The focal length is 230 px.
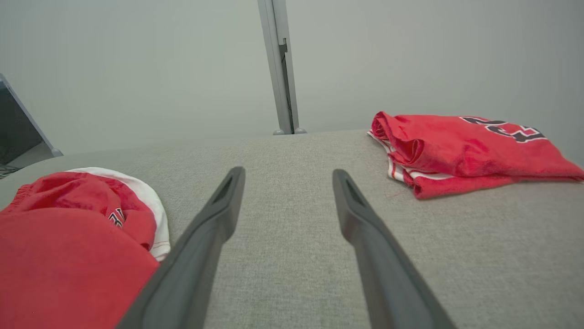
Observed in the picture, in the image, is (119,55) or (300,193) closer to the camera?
(300,193)

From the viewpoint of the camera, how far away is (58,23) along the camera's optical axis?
63.1cm

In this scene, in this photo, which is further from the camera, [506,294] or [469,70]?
[469,70]

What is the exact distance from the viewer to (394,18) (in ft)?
1.743

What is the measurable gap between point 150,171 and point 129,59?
516 millimetres

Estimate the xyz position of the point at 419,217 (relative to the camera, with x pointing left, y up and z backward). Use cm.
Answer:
(-12.4, -5.5, -21.5)

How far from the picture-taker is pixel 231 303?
16.9cm

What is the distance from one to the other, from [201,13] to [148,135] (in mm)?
464

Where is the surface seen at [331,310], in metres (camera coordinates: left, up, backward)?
(-0.029, -0.106, -0.157)

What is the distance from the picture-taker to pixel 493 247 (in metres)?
0.181

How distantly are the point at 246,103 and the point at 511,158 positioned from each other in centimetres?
61.8

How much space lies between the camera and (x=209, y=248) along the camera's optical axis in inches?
2.73

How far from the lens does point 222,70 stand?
64.9 cm

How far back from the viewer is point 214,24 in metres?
0.587

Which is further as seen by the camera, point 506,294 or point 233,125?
point 233,125

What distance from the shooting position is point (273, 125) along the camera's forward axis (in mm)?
722

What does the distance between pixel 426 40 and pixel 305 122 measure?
1.227 ft

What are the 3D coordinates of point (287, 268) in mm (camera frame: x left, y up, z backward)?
(3, -90, -185)

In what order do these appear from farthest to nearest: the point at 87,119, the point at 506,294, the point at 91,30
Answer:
the point at 87,119 → the point at 91,30 → the point at 506,294

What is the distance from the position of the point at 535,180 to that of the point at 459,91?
45.8cm

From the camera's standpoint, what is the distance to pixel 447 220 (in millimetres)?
207

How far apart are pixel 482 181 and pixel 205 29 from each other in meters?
0.674

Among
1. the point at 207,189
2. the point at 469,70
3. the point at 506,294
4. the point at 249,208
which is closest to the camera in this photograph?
the point at 506,294
